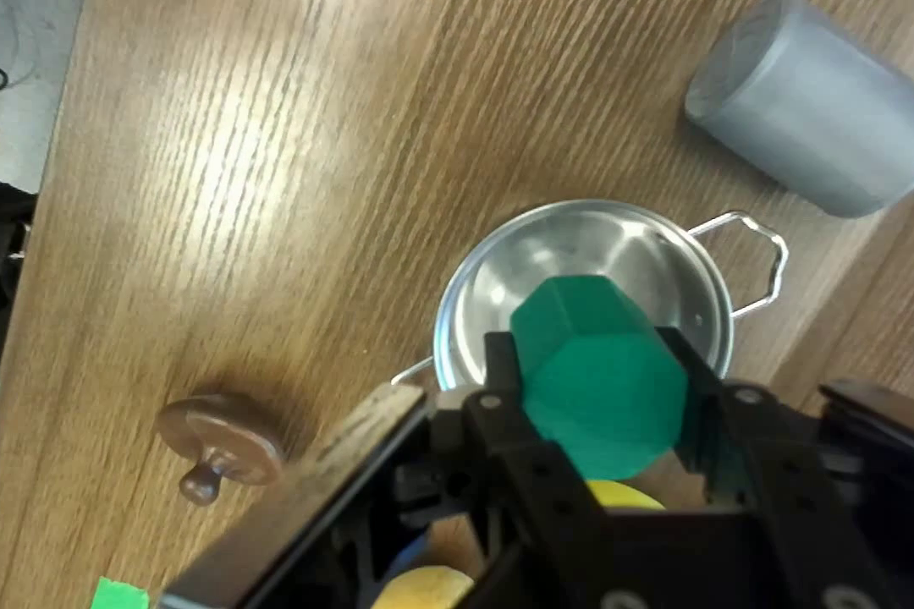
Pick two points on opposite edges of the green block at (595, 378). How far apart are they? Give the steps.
Real size ≈ 5.3 cm
Edge pixels: (535, 290), (652, 461)
Size in the image = √((652 − 535)² + (461 − 290)²) = 207 px
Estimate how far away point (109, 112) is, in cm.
20.4
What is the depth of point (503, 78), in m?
0.206
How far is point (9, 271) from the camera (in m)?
0.257
